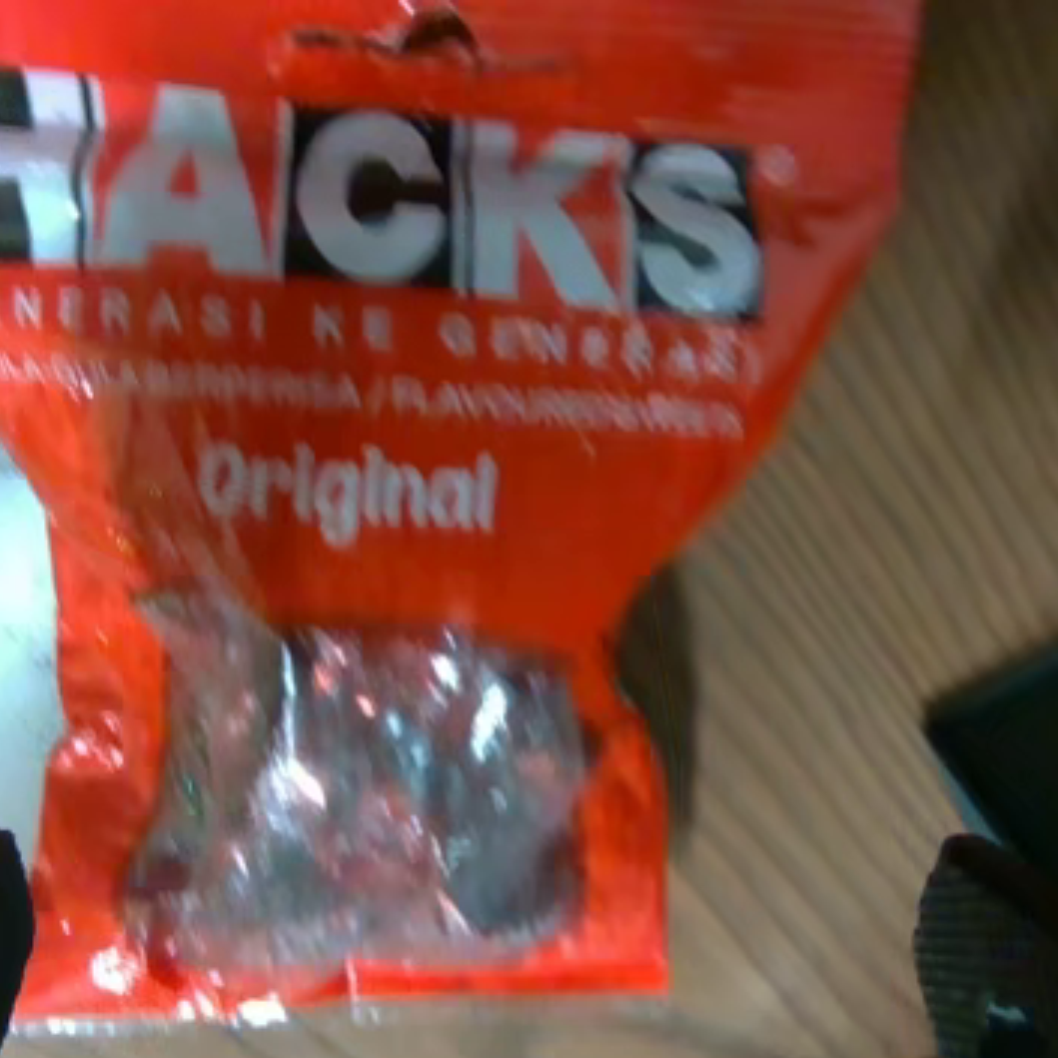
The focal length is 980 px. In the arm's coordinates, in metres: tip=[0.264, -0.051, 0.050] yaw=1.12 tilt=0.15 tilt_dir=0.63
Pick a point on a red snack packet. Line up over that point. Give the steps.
Red snack packet: pixel (382, 274)
Spot straight below the gripper: (433, 735)
Gap right in the picture ≈ -0.004 m
Gap up in the picture ≈ 0.051 m
Picture right, in the arm's axes = (cos(yaw), sin(yaw)) = (cos(1.12), sin(1.12)) = (0.436, 0.900)
Picture up, in the arm's axes = (-sin(yaw), cos(yaw)) = (-0.900, 0.436)
Move = gap right × picture right + gap up × picture up = -0.004 × (0.436, 0.900) + 0.051 × (-0.900, 0.436) = (-0.048, 0.019) m
Target = tip + move = (0.264, -0.051) + (-0.048, 0.019) = (0.216, -0.032) m
Length of the move = √((-0.048)² + 0.019²) = 0.052 m
Lined up to begin with (within 0.02 m)? 0.052 ≥ 0.02, so no
